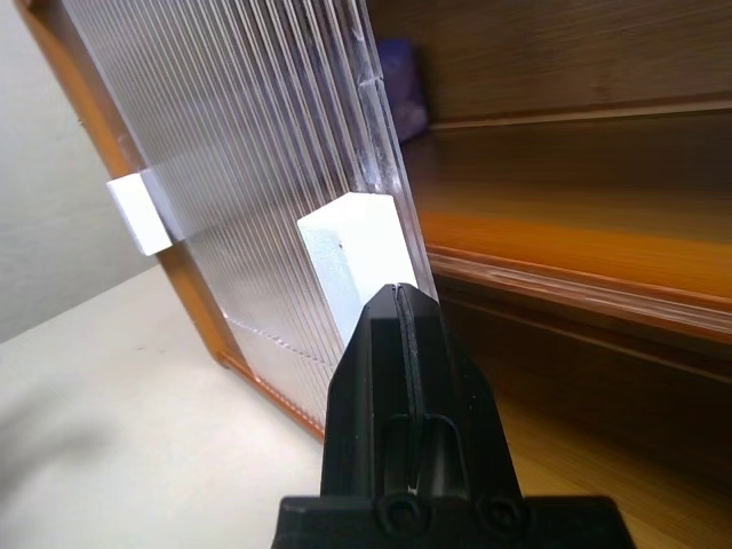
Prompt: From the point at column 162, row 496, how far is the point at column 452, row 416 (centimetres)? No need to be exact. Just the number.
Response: 29

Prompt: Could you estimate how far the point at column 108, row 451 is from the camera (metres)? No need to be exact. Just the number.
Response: 0.35

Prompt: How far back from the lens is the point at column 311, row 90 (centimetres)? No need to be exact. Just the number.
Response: 11

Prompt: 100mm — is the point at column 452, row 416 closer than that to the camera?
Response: yep

